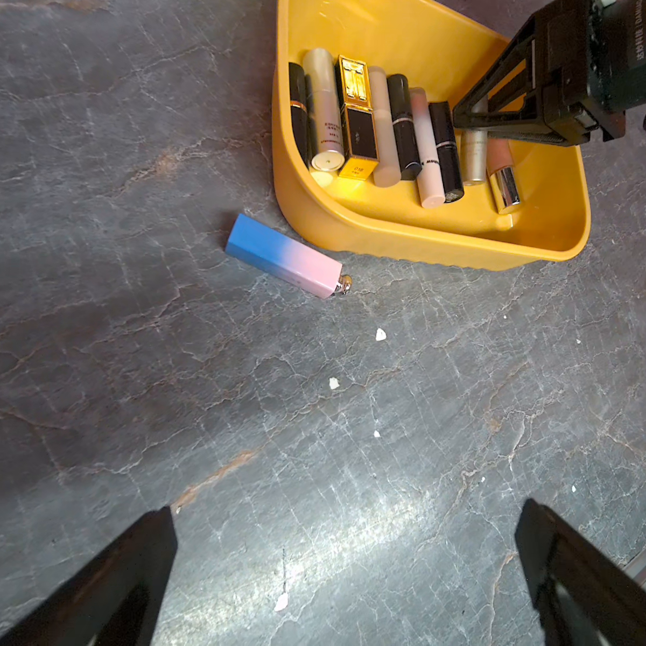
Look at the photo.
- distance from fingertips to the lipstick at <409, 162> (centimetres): 24.5
